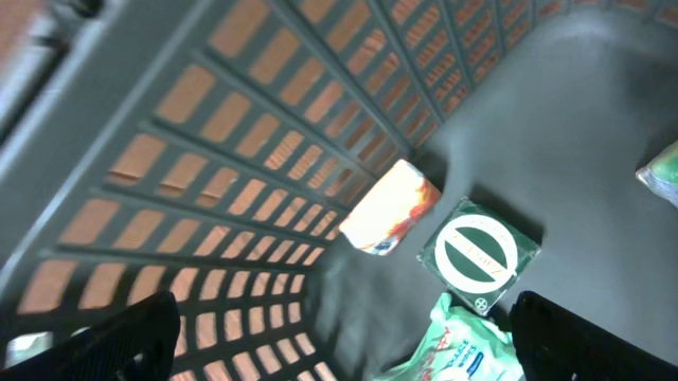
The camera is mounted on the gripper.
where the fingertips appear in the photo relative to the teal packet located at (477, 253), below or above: below
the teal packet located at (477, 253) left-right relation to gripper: right
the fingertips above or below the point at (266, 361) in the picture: above
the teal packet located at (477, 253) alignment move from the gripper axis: 3.9 inches right, 3.0 inches down
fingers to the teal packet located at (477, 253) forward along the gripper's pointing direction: 5.2 inches
